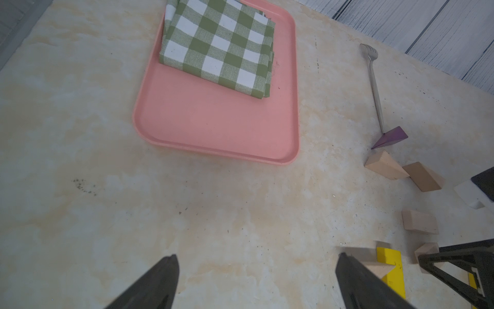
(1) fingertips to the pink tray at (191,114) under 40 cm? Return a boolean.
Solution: True
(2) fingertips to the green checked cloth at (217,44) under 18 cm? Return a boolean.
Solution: False
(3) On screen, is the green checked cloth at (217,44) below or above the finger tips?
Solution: Above
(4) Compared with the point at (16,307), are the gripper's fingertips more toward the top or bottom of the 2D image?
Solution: Top
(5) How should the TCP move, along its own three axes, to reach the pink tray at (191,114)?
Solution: Left 7.9 cm, then up 3.4 cm, then forward 17.2 cm
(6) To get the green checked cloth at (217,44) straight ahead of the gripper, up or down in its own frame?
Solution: Up
